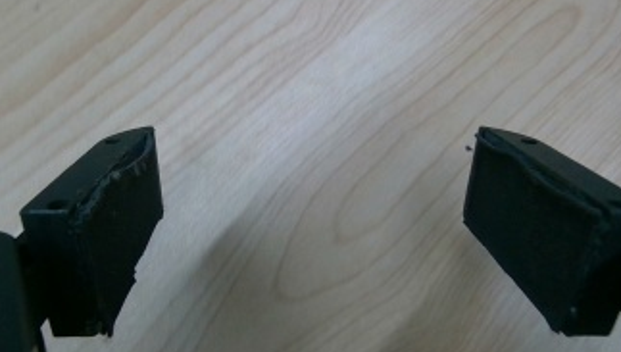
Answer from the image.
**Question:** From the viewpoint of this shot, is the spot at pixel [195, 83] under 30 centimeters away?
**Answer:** yes

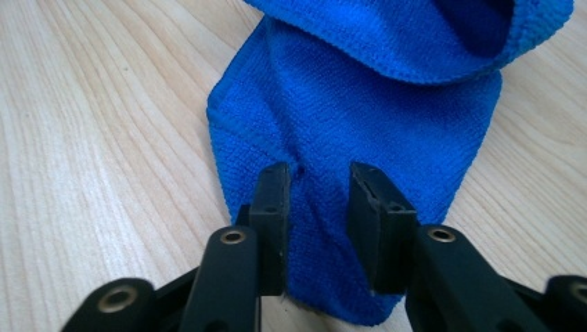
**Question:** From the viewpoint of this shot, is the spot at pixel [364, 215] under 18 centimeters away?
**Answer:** yes

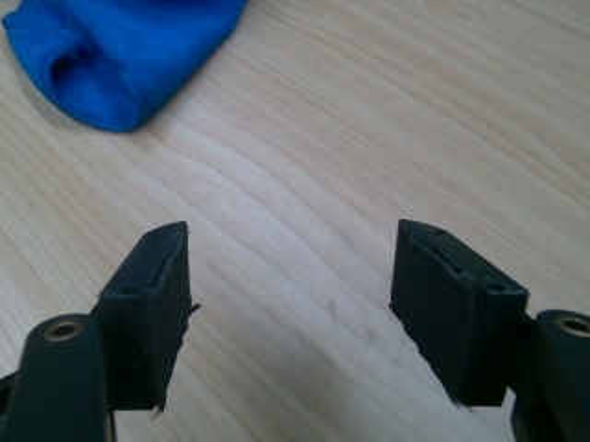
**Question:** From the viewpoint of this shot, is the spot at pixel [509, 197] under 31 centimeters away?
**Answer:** yes

